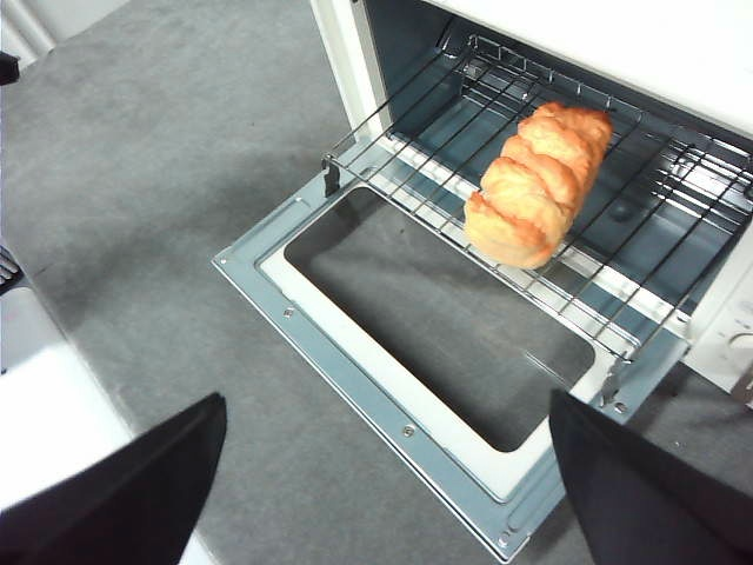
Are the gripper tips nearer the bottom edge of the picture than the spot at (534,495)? No
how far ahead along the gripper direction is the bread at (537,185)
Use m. Around 0.185 meters
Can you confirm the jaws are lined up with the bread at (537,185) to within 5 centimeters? No
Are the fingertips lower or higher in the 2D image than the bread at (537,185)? Lower
